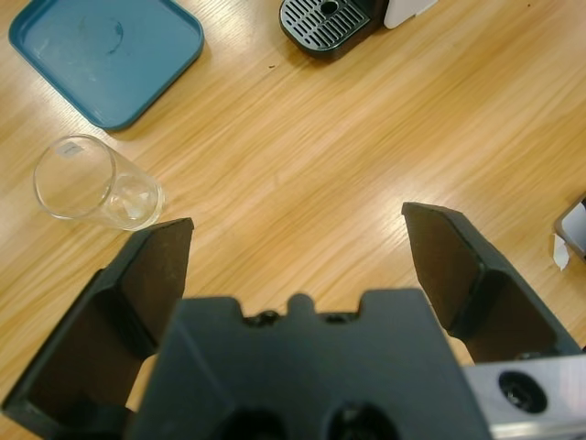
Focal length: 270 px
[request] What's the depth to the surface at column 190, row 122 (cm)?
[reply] 30.9 cm
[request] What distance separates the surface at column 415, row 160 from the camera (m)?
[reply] 0.293 m
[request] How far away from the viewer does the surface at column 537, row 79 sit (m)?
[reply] 0.297 m
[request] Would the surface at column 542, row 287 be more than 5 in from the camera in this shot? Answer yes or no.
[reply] yes
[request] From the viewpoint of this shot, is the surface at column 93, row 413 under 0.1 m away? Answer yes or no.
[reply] yes
